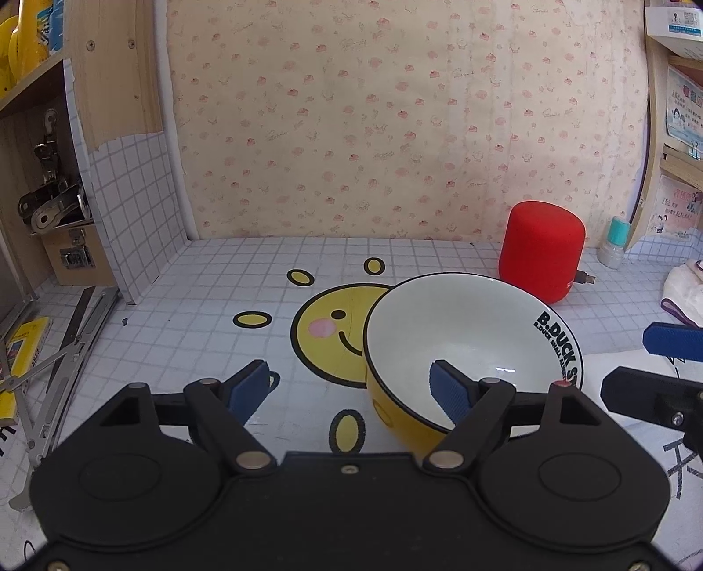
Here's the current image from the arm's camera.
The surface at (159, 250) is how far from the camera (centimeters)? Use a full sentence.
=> The estimated depth of the surface at (159, 250) from the camera is 32.5 centimeters.
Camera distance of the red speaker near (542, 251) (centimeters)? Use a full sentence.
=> The z-distance from the camera to the red speaker near (542, 251) is 23.9 centimeters.
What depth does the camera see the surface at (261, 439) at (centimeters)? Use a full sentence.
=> The depth of the surface at (261, 439) is 17.3 centimeters.
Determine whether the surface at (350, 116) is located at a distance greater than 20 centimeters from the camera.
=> yep
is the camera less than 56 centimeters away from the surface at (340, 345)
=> yep
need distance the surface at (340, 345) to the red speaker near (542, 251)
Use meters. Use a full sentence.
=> The Euclidean distance from the surface at (340, 345) to the red speaker near (542, 251) measures 0.184 meters.
